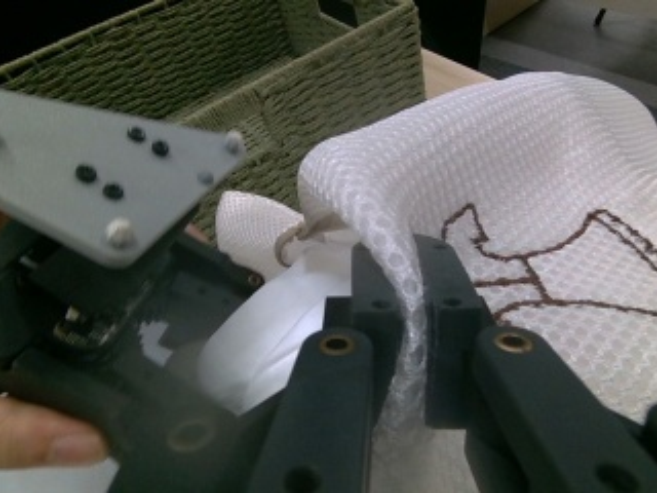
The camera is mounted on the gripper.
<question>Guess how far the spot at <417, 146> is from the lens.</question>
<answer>6.1 inches.</answer>
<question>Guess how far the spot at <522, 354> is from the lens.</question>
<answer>2.6 inches.</answer>
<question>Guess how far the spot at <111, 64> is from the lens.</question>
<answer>19.1 inches.</answer>
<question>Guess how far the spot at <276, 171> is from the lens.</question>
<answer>14.1 inches.</answer>
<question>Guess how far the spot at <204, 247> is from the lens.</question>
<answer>7.4 inches.</answer>
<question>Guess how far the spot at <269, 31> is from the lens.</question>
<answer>22.2 inches.</answer>
